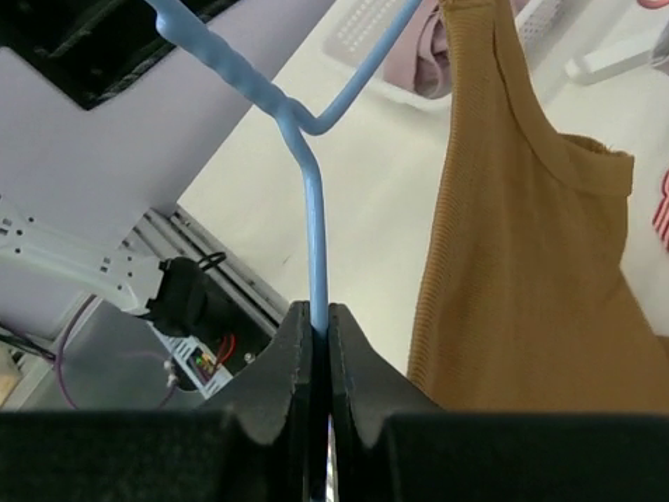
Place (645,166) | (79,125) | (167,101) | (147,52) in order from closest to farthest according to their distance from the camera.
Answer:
(147,52) < (645,166) < (79,125) < (167,101)

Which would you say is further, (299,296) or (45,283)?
(45,283)

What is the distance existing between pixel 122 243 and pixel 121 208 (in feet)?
0.22

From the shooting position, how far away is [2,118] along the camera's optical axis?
72.2 cm

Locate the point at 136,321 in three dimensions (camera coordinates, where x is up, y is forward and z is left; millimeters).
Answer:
(-110, 851, 307)

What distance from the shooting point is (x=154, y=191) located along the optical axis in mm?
941

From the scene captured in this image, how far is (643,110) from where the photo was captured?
23.39 inches

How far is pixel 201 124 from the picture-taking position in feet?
3.06

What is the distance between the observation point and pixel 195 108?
91.6 centimetres

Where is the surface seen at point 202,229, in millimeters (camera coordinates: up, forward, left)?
(35, 870, 210)

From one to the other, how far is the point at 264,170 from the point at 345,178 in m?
0.15

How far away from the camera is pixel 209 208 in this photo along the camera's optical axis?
34.58 inches

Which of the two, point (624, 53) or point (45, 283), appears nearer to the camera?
point (624, 53)

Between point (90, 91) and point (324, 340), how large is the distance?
148 millimetres

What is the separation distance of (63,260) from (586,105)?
0.60 m

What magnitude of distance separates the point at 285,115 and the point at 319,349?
0.163 ft

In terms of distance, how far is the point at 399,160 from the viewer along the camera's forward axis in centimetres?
72.8

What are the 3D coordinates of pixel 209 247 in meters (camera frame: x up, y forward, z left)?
(0.006, 0.847, 0.193)

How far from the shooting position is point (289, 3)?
36.92 inches

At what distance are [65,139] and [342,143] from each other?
1.341 feet

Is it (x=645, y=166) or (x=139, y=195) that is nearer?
(x=645, y=166)

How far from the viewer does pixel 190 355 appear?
0.76 m

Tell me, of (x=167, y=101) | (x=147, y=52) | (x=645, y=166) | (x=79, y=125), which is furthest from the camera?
(x=167, y=101)
